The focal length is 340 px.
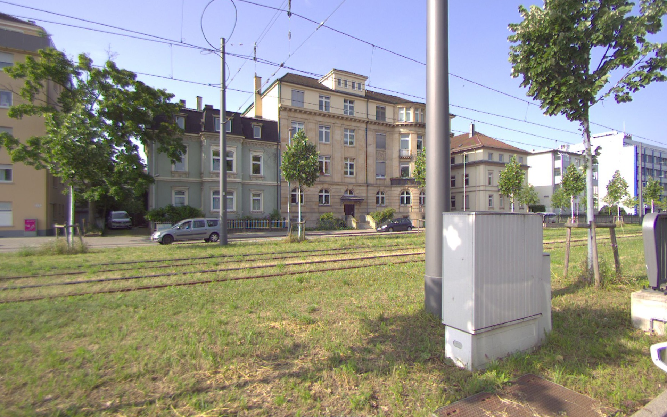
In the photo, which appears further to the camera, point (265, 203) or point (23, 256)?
point (265, 203)

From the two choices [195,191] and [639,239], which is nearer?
[639,239]

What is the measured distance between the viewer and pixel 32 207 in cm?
2703

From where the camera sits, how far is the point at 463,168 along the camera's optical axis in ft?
195

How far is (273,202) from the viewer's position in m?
38.5

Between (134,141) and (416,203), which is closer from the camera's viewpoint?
(134,141)

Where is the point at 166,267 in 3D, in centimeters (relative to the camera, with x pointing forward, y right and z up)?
(918, -455, -145)

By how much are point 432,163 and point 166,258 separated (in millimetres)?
9087

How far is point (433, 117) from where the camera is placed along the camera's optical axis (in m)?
4.83

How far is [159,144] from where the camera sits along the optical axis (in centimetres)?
2762

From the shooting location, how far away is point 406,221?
113 feet

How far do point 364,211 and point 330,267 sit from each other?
118 feet

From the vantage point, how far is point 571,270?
6.86 meters

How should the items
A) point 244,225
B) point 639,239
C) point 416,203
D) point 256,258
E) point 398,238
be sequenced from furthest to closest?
1. point 416,203
2. point 244,225
3. point 398,238
4. point 256,258
5. point 639,239

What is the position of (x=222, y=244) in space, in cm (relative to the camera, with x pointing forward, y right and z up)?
(1521, -503, -144)

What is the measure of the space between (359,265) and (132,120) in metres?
25.8

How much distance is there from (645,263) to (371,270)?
5026 mm

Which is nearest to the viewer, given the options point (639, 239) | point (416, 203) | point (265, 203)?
point (639, 239)

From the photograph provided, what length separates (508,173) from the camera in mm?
28447

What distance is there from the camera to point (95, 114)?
24.8 meters

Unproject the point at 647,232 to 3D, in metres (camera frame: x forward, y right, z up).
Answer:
(4.36, 3.97, -0.26)

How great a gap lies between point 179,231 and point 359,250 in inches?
567

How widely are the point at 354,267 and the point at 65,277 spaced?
6.72 m
